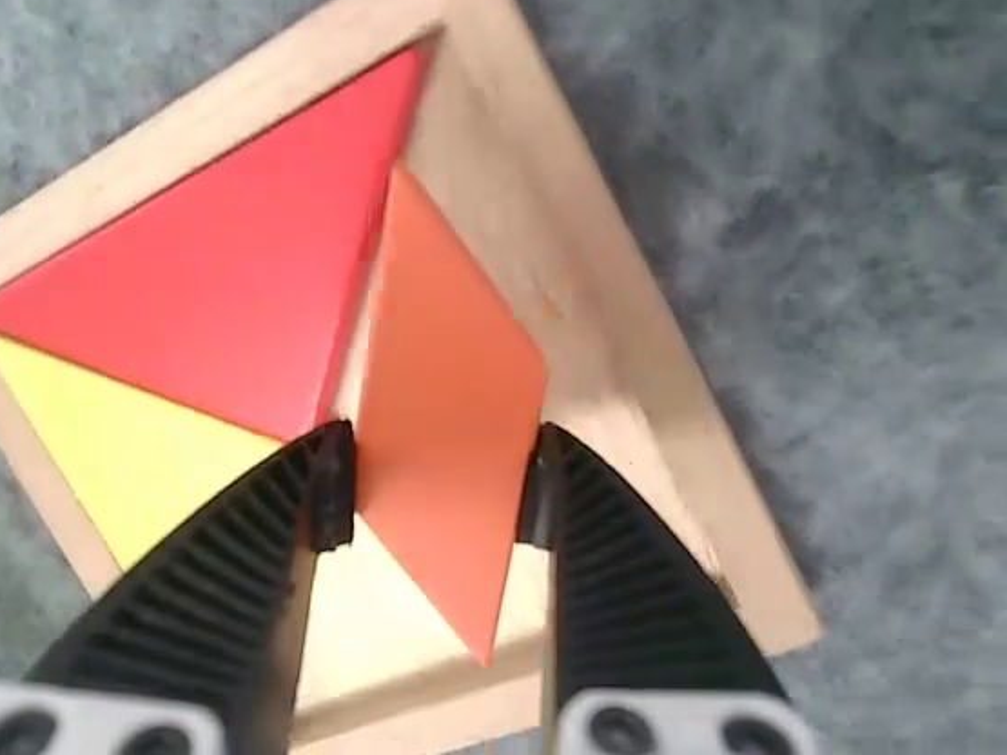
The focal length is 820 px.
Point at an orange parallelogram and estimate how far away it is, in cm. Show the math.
Position in the image: (445, 402)
Edge pixels: (359, 405), (535, 428)
Span in pixels = √((535 − 359)² + (428 − 405)²) = 177 px
Actual span ≈ 2.5 cm
Distance = focal length × actual span ÷ span in pixels = 820 × 2.5 ÷ 177 = 11.6 cm
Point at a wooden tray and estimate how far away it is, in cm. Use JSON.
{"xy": [193, 147], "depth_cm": 13.3}
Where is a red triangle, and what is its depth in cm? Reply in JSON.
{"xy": [229, 273], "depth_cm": 13.6}
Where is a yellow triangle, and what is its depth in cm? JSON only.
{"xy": [120, 431], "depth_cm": 14.9}
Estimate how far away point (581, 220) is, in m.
0.122
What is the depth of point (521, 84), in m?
0.119
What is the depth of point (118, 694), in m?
0.077
